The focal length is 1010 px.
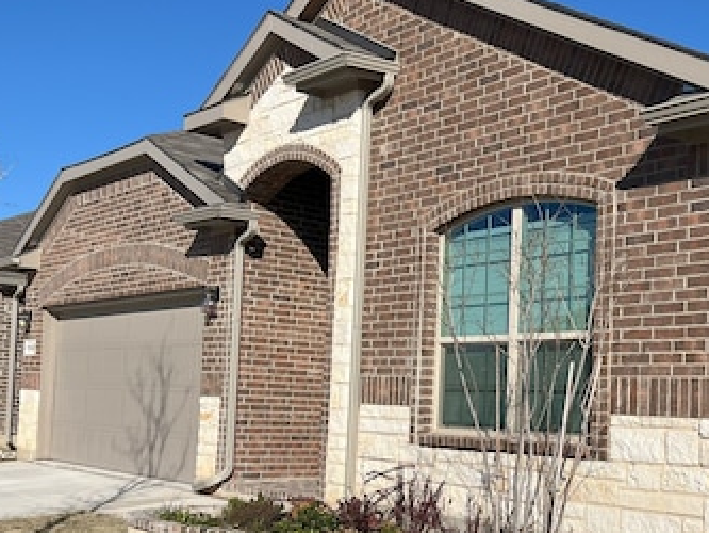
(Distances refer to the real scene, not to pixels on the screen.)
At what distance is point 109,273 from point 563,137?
28.3 feet

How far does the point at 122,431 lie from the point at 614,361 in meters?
8.96

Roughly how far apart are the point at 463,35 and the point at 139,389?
24.1ft

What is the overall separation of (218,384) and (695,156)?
6.78 m

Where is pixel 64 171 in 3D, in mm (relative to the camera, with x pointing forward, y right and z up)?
(15906, -4293, 1387)

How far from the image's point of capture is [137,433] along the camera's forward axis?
14.2m

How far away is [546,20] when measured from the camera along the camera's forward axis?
27.4 ft

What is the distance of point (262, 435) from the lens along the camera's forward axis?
12037 mm

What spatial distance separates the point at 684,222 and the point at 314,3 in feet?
20.4

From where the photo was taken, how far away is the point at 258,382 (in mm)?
12066

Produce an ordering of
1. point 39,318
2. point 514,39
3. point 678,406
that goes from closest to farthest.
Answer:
point 678,406
point 514,39
point 39,318

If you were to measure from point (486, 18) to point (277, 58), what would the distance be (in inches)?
137

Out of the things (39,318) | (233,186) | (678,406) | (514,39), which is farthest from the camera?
(39,318)

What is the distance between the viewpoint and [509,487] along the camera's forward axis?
7.86 meters

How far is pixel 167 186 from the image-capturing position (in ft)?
45.3

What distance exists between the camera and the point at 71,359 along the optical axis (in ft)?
53.1

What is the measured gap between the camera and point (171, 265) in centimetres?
1343

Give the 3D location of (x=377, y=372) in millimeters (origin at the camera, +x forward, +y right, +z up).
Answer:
(9808, 228, -1020)

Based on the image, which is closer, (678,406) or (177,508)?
(678,406)

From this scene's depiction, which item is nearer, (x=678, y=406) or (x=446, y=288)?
(x=678, y=406)

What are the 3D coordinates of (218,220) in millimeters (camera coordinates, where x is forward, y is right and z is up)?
(12131, -1567, 519)

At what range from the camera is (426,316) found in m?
9.42
